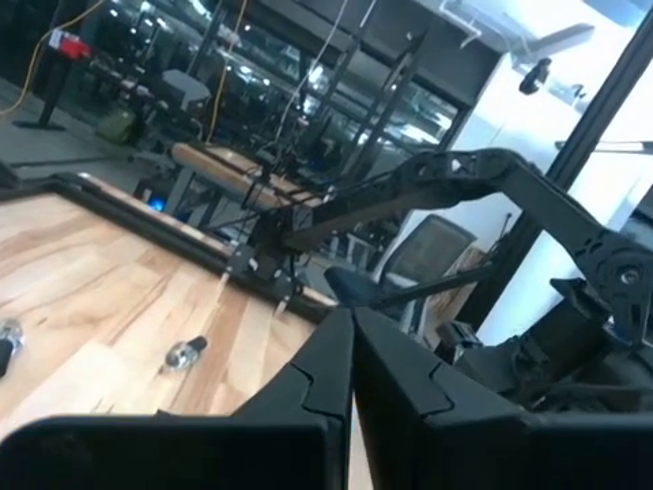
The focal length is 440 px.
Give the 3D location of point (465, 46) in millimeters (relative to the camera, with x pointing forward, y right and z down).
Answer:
(4743, 1487, -2116)

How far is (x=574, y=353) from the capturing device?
0.416 m

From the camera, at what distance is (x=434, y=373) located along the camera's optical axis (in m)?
0.070

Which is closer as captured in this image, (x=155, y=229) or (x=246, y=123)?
(x=155, y=229)

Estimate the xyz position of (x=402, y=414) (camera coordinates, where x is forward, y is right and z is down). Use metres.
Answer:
(0.066, 0.011, 0.025)

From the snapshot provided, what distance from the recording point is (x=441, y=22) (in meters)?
4.730

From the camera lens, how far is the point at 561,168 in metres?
0.753

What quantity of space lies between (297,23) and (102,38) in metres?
1.960

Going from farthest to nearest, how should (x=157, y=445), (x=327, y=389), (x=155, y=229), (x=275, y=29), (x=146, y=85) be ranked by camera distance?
1. (x=275, y=29)
2. (x=146, y=85)
3. (x=155, y=229)
4. (x=327, y=389)
5. (x=157, y=445)

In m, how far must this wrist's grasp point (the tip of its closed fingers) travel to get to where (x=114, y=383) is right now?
0.347

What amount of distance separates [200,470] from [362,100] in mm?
4894

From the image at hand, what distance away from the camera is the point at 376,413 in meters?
0.080

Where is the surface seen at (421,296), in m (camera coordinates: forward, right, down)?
(0.778, 0.165, 0.090)

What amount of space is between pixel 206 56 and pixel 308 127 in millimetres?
1260

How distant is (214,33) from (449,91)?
8.351 ft

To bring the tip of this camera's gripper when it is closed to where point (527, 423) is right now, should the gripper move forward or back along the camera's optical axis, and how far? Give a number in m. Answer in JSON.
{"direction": "back", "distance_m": 0.074}

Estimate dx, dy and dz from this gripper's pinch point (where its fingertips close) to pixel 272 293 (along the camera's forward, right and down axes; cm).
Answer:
(64.1, -10.0, 6.3)

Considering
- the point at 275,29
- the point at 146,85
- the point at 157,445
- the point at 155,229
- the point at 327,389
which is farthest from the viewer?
the point at 275,29

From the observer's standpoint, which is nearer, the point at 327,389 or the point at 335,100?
the point at 327,389

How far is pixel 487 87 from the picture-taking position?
4718 millimetres

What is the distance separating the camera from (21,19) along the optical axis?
4236 mm

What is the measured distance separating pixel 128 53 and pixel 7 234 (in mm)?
4589

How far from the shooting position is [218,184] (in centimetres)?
197.7

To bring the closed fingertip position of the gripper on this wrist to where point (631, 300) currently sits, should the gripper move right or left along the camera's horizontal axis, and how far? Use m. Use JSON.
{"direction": "right", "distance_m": 0.261}

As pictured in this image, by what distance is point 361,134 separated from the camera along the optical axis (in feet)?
15.336

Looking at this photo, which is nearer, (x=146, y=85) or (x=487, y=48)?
(x=146, y=85)

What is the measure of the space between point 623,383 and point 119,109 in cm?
501.5
